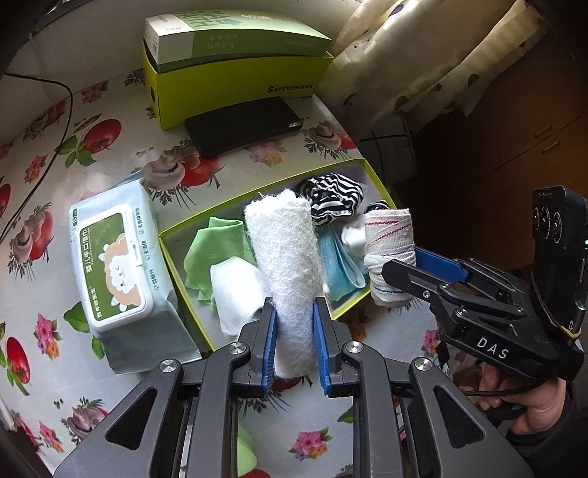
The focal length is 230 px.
**Which is nearer to the camera, would you say: the black phone located at x=243, y=125 or the rolled fluffy white towel located at x=285, y=254?**
rolled fluffy white towel

**Estimate, in the real 3D scene, the distance from the green-rimmed box located at x=257, y=191 to the black phone located at x=243, y=125. (Unit: cm) Just the number.**
12.3

**what depth is the blue mask located at x=338, y=261 at
(Unit: cm) Just the number.**
24.1

